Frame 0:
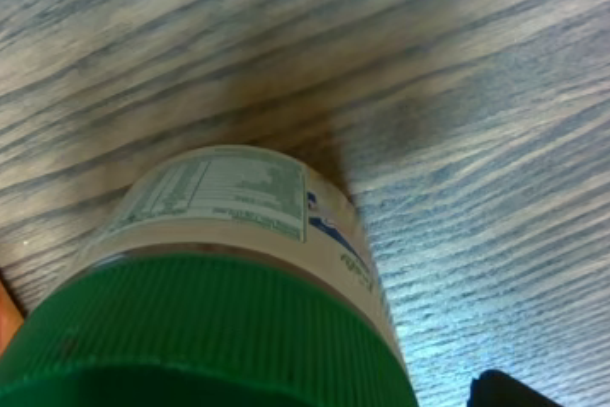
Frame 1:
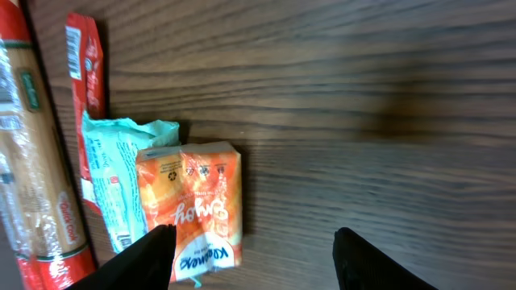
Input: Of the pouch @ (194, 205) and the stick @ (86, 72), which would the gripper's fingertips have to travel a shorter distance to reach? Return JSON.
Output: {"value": "pouch"}
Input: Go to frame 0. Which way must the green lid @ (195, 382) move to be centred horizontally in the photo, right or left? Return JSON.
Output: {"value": "right"}
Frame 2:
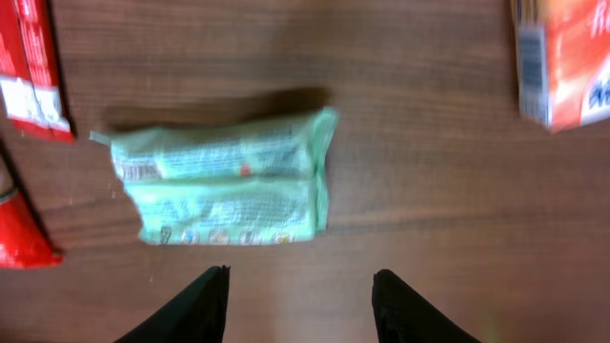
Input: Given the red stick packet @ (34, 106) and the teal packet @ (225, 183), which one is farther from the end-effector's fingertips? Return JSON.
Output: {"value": "red stick packet"}
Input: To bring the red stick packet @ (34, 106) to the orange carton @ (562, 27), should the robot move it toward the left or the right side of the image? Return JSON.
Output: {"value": "right"}
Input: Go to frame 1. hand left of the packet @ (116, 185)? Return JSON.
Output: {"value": false}
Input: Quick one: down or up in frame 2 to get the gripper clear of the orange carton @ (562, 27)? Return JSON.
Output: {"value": "down"}
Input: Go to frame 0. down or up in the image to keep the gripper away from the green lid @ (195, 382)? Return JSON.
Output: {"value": "down"}
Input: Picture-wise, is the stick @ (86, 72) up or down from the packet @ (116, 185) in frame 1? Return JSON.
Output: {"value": "up"}
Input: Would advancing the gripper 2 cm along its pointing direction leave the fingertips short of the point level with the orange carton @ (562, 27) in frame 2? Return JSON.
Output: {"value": true}
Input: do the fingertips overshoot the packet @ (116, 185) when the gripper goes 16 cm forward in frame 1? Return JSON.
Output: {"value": true}
